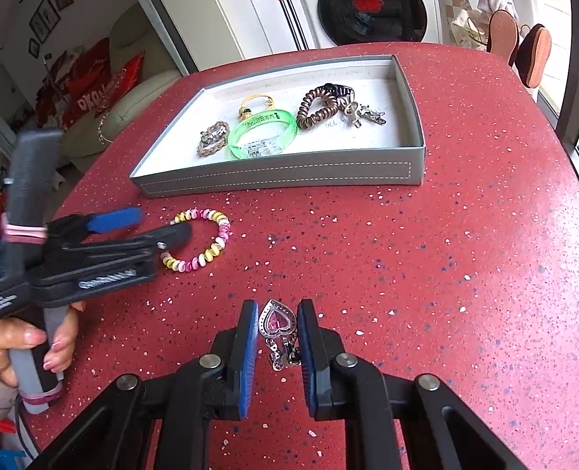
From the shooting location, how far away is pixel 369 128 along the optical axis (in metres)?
0.244

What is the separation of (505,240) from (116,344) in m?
0.311

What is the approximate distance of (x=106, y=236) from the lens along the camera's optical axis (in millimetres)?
266

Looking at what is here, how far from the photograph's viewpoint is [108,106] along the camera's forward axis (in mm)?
1220

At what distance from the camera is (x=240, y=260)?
0.200 metres

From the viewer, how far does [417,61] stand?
1.071 feet

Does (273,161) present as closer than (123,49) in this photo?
Yes

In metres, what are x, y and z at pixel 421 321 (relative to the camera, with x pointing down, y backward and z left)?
(0.049, -0.138, -0.076)

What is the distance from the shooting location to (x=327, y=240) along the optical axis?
7.46 inches

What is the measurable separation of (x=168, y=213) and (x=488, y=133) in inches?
13.31

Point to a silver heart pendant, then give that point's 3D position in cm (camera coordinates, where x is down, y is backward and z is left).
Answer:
(279, 324), at (4.2, -12.4, 0.5)

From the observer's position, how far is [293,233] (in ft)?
0.662

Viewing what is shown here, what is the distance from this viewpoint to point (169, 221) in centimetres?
25.3

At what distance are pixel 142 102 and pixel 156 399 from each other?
1293mm

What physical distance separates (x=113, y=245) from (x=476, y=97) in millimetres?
391

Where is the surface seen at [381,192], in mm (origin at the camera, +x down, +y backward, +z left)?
(-33, -201, -71)

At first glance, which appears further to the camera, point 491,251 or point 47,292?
point 491,251

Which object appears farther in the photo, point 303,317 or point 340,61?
point 340,61

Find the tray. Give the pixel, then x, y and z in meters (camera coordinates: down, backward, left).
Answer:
(283, 170), at (-0.051, -0.214, 0.005)

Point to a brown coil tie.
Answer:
(319, 108)
